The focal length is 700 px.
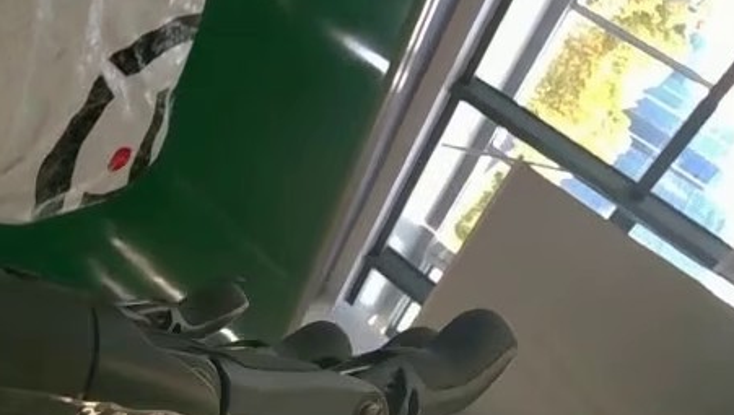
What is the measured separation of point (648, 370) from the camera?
247.4 cm

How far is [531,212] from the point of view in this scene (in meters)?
2.502

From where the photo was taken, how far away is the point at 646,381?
249.2 centimetres

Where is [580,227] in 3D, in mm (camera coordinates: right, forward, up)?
(716, 2432, -61)

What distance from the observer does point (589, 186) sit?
9.307 feet

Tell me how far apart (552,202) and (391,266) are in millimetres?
1149

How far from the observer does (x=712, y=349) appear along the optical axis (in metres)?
2.350

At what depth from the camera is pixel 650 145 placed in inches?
106.22

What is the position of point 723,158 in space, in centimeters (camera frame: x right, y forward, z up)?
(125.5, 254.8, 17.8)

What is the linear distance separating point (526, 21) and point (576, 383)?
1.397 metres

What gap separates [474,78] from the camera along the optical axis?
302.2 centimetres

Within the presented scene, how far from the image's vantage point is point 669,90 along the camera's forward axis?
2600 millimetres

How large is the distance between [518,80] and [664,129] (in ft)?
1.983

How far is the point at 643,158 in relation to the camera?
272.3 cm

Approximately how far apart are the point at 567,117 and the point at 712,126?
0.531 metres

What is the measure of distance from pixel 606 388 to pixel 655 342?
26.1 cm

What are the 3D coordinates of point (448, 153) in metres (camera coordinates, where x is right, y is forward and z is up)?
(0.362, 3.196, 0.248)

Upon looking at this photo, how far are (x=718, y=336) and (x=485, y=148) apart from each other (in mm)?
1204
